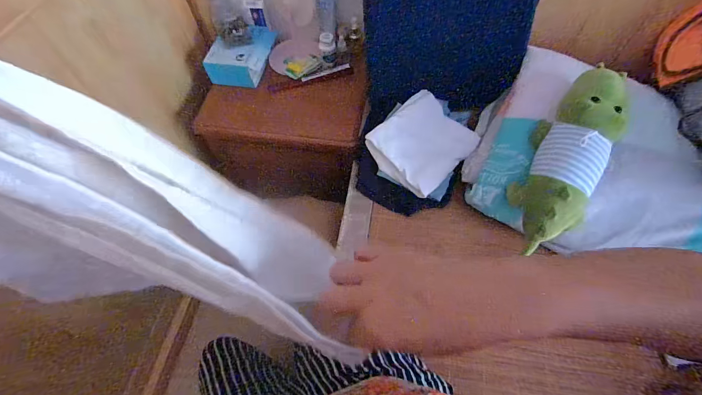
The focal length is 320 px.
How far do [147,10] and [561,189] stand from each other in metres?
1.085

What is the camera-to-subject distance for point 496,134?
0.767 meters

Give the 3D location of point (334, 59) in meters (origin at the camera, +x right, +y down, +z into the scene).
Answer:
(-0.053, -0.435, 1.021)

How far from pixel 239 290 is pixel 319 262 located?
0.273ft

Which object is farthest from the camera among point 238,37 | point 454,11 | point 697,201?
point 238,37

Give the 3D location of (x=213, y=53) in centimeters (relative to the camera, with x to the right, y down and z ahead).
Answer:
(-41.0, -42.9, 96.6)

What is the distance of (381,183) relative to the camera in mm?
802

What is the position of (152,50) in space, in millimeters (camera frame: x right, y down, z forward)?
(-557, -413, 907)

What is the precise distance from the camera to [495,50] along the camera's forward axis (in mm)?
795

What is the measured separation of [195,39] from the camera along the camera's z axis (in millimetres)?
1022

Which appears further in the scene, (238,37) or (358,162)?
(238,37)

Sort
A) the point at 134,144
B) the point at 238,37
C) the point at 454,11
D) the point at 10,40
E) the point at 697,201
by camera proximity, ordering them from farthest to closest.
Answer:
the point at 238,37
the point at 454,11
the point at 697,201
the point at 10,40
the point at 134,144

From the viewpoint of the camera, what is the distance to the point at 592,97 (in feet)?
2.020

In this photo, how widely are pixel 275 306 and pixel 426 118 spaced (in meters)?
0.711

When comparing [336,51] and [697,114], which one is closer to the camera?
[697,114]

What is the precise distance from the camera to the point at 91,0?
0.713 meters

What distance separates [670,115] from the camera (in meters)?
0.680

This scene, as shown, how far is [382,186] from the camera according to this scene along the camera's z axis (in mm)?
799

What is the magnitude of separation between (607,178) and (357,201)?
0.542m

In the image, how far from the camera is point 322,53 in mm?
1016

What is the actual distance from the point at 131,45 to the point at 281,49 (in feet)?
1.320

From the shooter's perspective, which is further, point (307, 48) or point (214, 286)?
point (307, 48)

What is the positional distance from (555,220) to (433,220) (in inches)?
9.41
